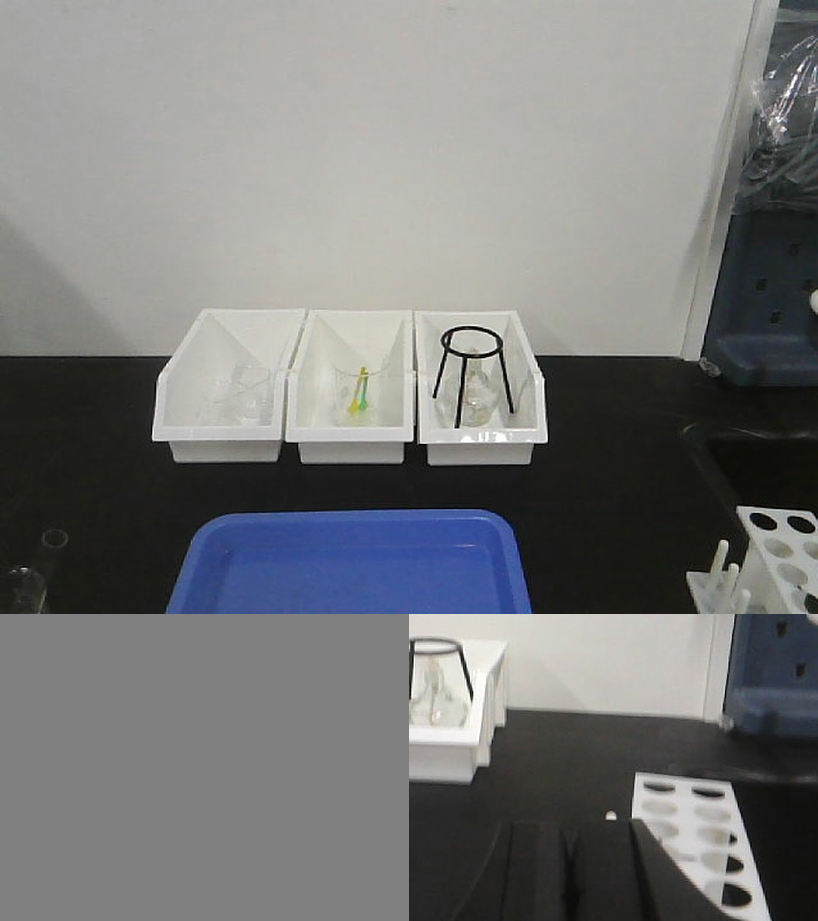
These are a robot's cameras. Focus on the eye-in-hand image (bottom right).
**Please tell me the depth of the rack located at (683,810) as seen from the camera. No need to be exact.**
38 cm

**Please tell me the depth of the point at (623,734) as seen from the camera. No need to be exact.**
77 cm

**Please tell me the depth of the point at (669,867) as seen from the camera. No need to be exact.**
10 cm

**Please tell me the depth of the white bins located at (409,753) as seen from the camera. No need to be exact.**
58 cm

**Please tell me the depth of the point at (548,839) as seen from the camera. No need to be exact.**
11 cm

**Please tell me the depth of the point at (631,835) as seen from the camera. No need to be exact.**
11 cm

